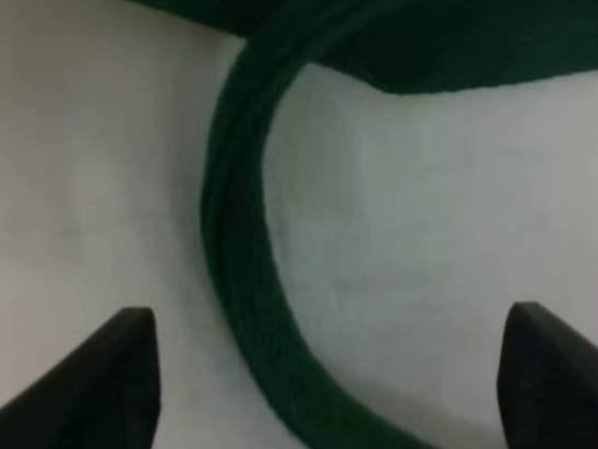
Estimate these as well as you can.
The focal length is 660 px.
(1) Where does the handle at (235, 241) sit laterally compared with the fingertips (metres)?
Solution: left by 0.022 m
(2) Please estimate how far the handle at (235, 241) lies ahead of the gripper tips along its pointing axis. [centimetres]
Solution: ~4.4 cm
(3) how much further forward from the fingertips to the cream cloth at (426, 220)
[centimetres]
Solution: ~5.0 cm
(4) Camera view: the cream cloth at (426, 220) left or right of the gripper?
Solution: right
